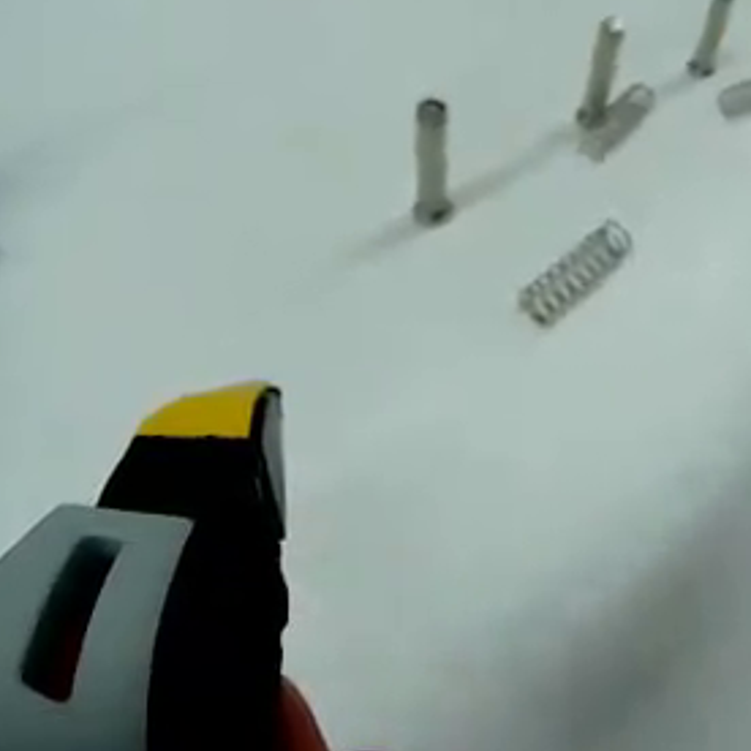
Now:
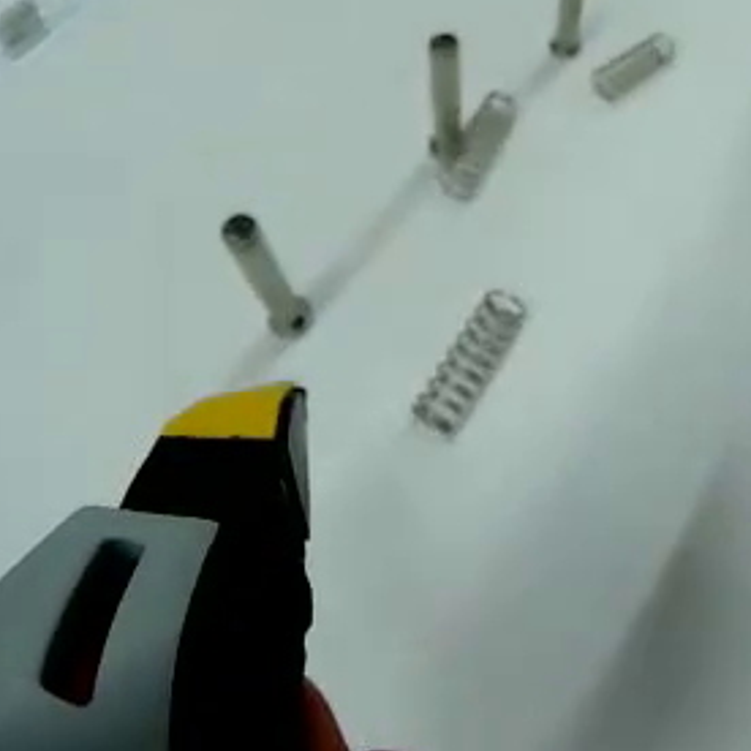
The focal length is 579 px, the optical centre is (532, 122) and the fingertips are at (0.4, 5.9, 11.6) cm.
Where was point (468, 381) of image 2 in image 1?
[566, 290]
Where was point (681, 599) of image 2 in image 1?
[713, 546]
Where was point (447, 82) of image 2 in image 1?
[605, 64]
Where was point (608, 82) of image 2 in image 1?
[731, 102]
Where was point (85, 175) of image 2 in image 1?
[262, 69]
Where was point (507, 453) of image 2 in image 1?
[589, 358]
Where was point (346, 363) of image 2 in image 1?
[470, 254]
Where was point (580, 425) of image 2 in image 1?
[651, 350]
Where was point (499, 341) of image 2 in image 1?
[600, 266]
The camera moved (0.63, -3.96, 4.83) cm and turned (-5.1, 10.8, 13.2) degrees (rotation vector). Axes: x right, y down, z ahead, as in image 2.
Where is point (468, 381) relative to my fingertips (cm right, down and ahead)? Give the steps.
Match in image 1: (566, 290)
Lens distortion: too large to triangulate
Depth: about 17.5 cm
Right of the camera: about -2.1 cm
Down from the camera: about 8.5 cm
From the fingertips = (right, down, depth) - fingertips = (-2.1, 8.5, 17.5) - (0.4, 5.9, 11.6) = (-2.5, 2.6, 5.9) cm
Is that point where the fingertips would close? no
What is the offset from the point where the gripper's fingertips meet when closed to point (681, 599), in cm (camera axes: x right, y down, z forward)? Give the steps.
Match in image 1: (713, 546)
Lens distortion: too large to triangulate
Depth: about 12.6 cm
Right of the camera: about 4.5 cm
Down from the camera: about 14.4 cm
From the fingertips = (right, down, depth) - fingertips = (4.5, 14.4, 12.6) - (0.4, 5.9, 11.6) = (4.1, 8.5, 1.0) cm
Is that point where the fingertips would close? no
